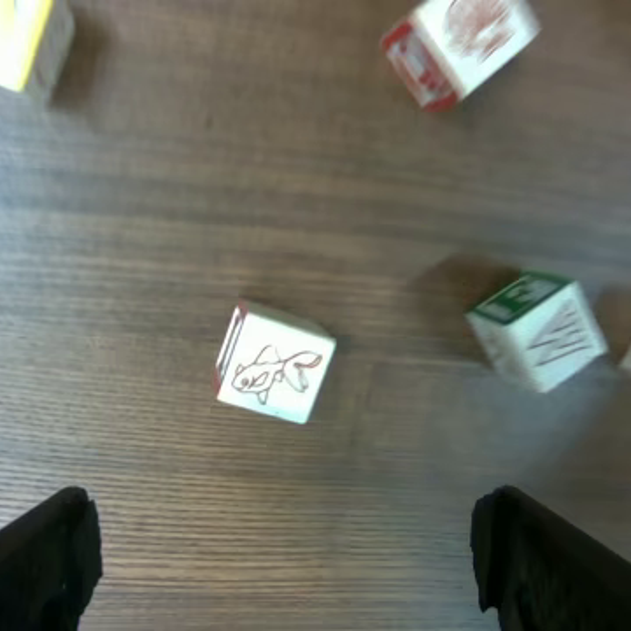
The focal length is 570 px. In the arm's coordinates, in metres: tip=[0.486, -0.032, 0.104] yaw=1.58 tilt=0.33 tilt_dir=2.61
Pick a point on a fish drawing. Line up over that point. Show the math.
Fish drawing: at (272, 368)
Spot straight below the gripper: (244, 379)
Offset right in the picture ~ 0.009 m
Offset up in the picture ~ 0.003 m
Picture right, in the arm's axes = (cos(yaw), sin(yaw)) = (cos(1.58), sin(1.58)) = (-0.009, 1.000)
Picture up, in the arm's axes = (-sin(yaw), cos(yaw)) = (-1.000, -0.009)
Move = offset right * picture right + offset up * picture up = 0.009 * (-0.009, 1.000) + 0.003 * (-1.000, -0.009) = (-0.003, 0.009) m
Goal = tip + move = (0.486, -0.032) + (-0.003, 0.009) = (0.483, -0.023) m
Distance to move = sqrt((-0.003)**2 + 0.009**2) = 0.009 m
Lined up before the move (within 0.02 m)? 0.009 < 0.02, so yes
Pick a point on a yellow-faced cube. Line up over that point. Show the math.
Yellow-faced cube: at (0, 37)
Spot straight below the gripper: (244, 379)
Offset right in the picture ~ -0.064 m
Offset up in the picture ~ 0.096 m
Picture right, in the arm's axes = (cos(yaw), sin(yaw)) = (cos(1.58), sin(1.58)) = (-0.009, 1.000)
Picture up, in the arm's axes = (-sin(yaw), cos(yaw)) = (-1.000, -0.009)
Move = offset right * picture right + offset up * picture up = -0.064 * (-0.009, 1.000) + 0.096 * (-1.000, -0.009) = (-0.095, -0.065) m
Goal = tip + move = (0.486, -0.032) + (-0.095, -0.065) = (0.391, -0.097) m
Distance to move = sqrt((-0.095)**2 + (-0.065)**2) = 0.115 m
Lined up before the move (within 0.02 m)? 0.115 >= 0.02, so no
